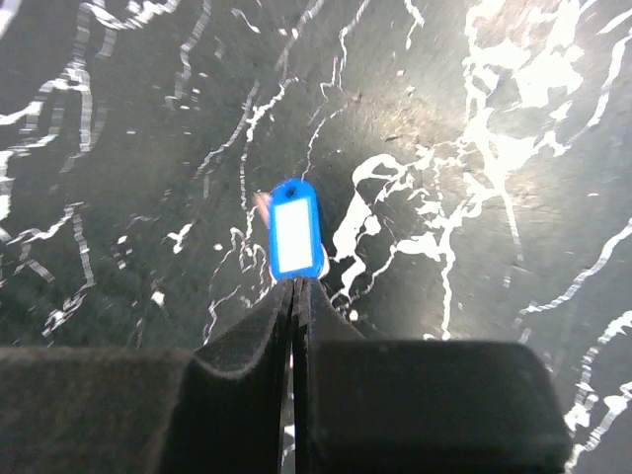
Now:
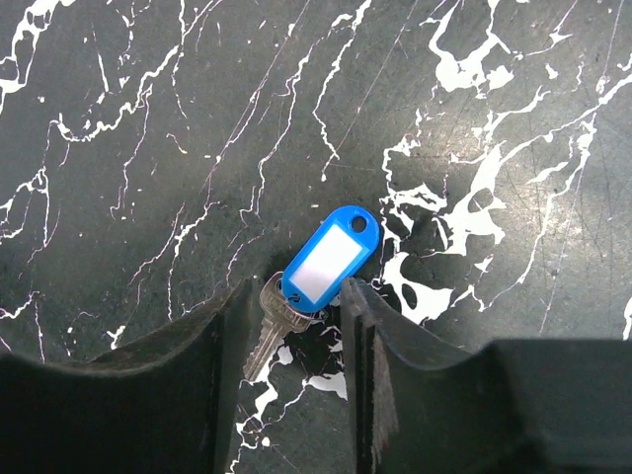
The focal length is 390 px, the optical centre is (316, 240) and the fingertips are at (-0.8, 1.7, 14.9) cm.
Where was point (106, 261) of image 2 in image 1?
[165, 157]
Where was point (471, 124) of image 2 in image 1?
out of view
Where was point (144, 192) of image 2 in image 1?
[209, 78]
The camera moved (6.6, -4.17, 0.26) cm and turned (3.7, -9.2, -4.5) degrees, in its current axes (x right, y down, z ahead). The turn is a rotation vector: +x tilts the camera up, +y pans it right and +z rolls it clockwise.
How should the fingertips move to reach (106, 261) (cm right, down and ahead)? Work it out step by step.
Same point in image 1: (165, 157)
Lens distortion: small
With the camera's turn undone = (165, 157) rotated by (-3.7, 9.2, 4.5) degrees = (240, 178)
Parallax in x = 240 − 106 = 134 px
Pixels from centre = 240 − 316 = -76 px
Depth = (focal length × move right − pixels from centre × move ahead) ÷ parallax = (390 × 6.6 − (-76) × 0.26) ÷ 134 = (2574 − (-19.76)) ÷ 134 = 2593.76 ÷ 134 = 19.4 cm
Right of the camera = (x − centre x) × depth ÷ focal length = (106 − 316) × 19.4 ÷ 390 = -10.4 cm
Down from the camera = (y − centre y) × depth ÷ focal length = (261 − 240) × 19.4 ÷ 390 = 1.0 cm
From the fingertips = (right, down, depth) − fingertips = (-10.4, 1.0, 19.4) − (-0.8, 1.7, 14.9) = (-9.6, -0.7, 4.5) cm
Is that point where the fingertips would close? no
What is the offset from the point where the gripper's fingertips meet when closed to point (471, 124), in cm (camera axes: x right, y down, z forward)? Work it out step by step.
Same point in image 1: out of view, so can't triangulate
Depth by eye ≈ 13.4 cm
Right of the camera = (x − centre x) × depth ÷ focal length = (471 − 316) × 13.4 ÷ 390 = 5.3 cm
Down from the camera = (y − centre y) × depth ÷ focal length = (124 − 240) × 13.4 ÷ 390 = -4.0 cm
From the fingertips = (right, down, depth) − fingertips = (5.3, -4.0, 13.4) − (-0.8, 1.7, 14.9) = (6.1, -5.7, -1.5) cm
Is that point where the fingertips would close? no
